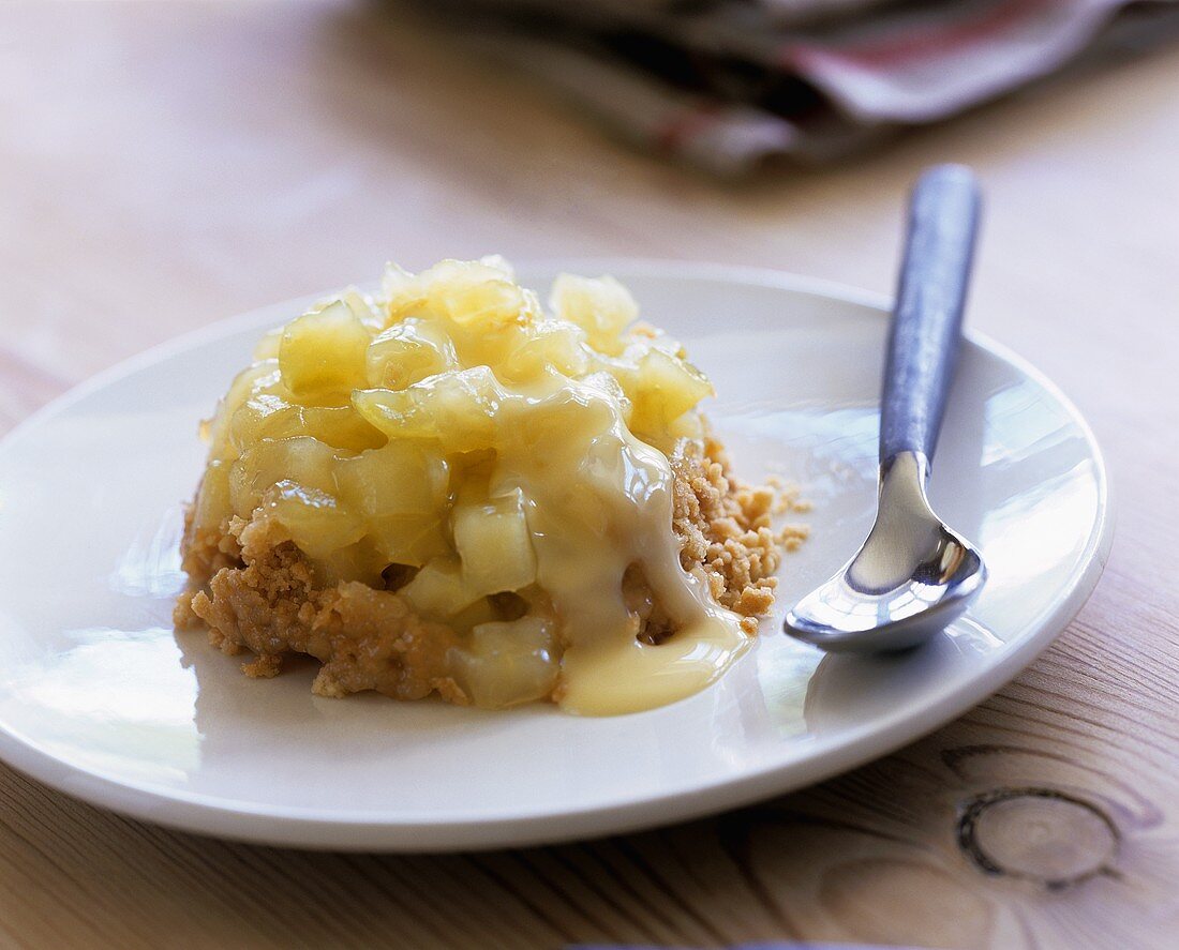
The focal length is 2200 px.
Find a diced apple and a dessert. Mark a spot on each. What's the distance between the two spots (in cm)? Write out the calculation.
Diced apple: pixel (437, 409), depth ≈ 37.2 cm
Dessert: pixel (479, 503), depth ≈ 37.5 cm
Difference across the image ≈ 1.7 cm
Depth difference = 37.5 − 37.2 = 0.3 cm
Distance = √(difference across the image² + depth difference²) = √(1.7² + 0.3²) = 1.7 cm
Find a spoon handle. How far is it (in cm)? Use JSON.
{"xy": [929, 308], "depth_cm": 44.1}
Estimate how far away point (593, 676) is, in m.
0.365
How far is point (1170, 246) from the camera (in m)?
0.574
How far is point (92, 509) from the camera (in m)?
0.431
